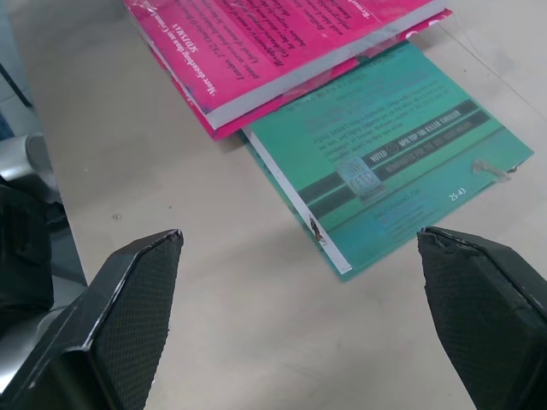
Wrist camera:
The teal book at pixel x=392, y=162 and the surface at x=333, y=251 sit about 2.9 in from each other.
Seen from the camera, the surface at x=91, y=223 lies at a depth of 9.4 in.
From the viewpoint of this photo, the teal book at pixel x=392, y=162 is 8.9 in away.
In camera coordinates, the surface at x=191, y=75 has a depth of 9.2 in.
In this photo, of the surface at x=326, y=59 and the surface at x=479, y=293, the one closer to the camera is the surface at x=479, y=293.
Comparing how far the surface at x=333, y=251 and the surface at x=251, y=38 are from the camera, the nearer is the surface at x=333, y=251.
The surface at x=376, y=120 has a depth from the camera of 9.4 in.
